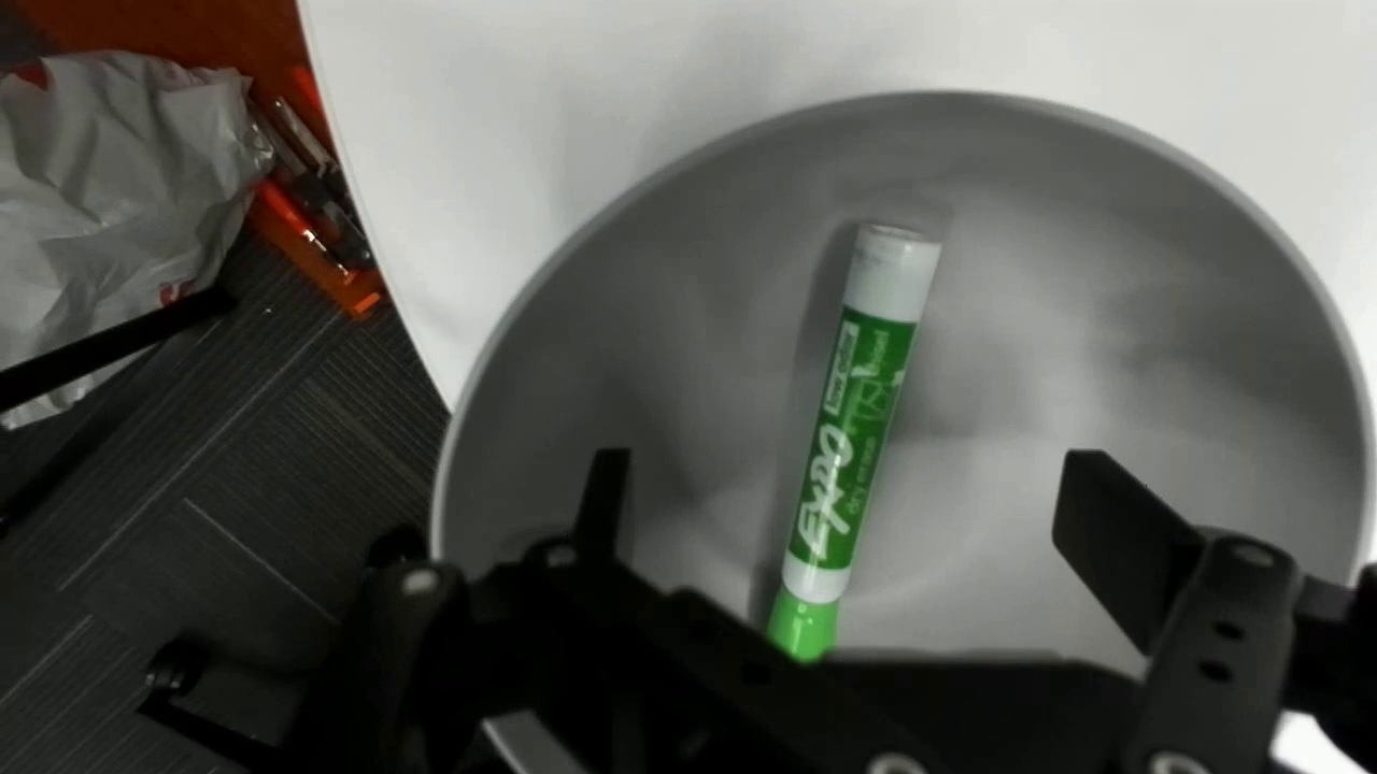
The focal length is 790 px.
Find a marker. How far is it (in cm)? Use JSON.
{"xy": [852, 441], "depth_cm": 17.8}
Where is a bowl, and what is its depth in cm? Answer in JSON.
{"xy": [667, 356], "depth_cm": 18.0}
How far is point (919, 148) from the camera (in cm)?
14.7
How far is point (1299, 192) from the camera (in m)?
0.187
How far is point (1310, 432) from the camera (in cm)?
14.4
